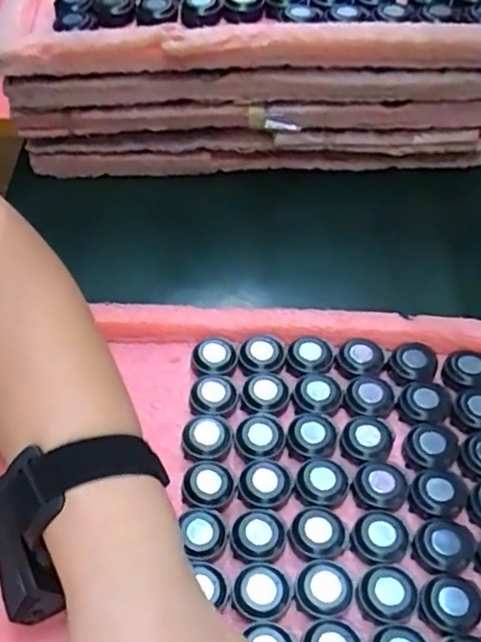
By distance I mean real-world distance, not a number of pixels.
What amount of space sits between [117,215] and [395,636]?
416mm

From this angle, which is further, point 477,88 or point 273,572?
point 477,88

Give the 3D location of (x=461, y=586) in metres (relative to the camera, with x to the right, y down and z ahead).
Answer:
(0.110, 0.134, 0.318)

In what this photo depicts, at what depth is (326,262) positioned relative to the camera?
588 millimetres

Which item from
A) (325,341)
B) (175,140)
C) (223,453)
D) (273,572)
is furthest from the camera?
(175,140)

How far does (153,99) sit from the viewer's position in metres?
0.506

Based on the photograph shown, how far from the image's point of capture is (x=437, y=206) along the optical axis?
58.1 centimetres

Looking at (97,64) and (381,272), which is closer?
(97,64)

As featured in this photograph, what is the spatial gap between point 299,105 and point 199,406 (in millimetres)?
253

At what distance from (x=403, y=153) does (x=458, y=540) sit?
334 millimetres

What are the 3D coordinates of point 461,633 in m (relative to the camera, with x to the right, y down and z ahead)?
(0.106, 0.152, 0.304)

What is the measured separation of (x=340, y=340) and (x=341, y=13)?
0.232 meters

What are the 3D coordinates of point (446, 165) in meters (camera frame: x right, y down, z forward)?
(0.165, -0.120, 0.575)

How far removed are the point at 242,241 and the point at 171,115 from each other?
4.87 inches

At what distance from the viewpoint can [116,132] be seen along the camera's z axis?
0.532 meters

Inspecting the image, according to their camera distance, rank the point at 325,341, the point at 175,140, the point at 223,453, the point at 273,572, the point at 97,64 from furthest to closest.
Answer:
1. the point at 175,140
2. the point at 97,64
3. the point at 325,341
4. the point at 223,453
5. the point at 273,572

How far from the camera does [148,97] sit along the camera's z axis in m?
0.505

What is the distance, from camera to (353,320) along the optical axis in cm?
43.4

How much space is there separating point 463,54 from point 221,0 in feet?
0.574

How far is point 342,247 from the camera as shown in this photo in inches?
23.14

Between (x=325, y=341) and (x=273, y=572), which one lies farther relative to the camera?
(x=325, y=341)

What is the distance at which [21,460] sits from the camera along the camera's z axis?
0.854ft

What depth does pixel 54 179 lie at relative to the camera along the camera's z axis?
0.576 m
